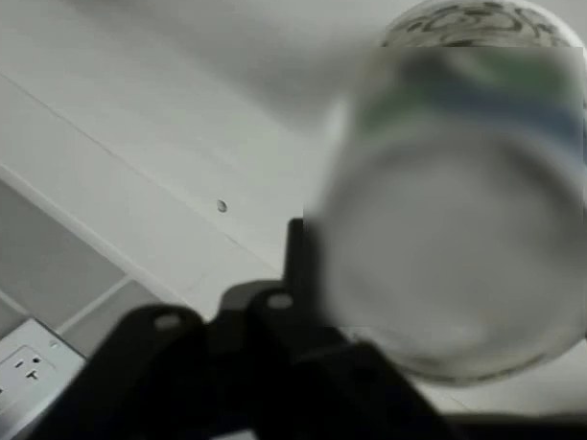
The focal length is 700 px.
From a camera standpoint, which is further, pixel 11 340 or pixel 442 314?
pixel 11 340

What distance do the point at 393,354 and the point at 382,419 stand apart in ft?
0.246

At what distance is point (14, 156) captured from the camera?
28.96 inches

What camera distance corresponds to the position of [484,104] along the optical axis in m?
0.149

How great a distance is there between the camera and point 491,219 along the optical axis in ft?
0.479

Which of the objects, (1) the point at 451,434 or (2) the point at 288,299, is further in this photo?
(2) the point at 288,299

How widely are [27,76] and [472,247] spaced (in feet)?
2.418

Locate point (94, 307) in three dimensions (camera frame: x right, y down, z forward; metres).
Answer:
(-0.181, 0.079, 0.651)

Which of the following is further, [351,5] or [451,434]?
[351,5]

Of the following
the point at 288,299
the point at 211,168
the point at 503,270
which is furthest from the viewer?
the point at 211,168

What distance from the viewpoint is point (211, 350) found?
118mm

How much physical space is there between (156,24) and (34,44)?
176 millimetres

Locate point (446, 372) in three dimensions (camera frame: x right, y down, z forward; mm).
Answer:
(35, 35, 160)

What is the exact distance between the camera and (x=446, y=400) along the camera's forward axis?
711 millimetres

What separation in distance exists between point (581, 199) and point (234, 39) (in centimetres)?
52.4

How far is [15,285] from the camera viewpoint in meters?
0.640

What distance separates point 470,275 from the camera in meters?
0.152

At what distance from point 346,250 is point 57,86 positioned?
2.258ft

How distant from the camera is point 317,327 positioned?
116mm

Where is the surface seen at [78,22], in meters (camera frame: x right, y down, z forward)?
(-0.216, -0.200, 0.709)

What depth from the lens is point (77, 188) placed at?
2.404 feet

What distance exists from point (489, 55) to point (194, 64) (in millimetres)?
521

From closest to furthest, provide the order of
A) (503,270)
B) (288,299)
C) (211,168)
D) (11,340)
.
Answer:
(288,299), (503,270), (11,340), (211,168)
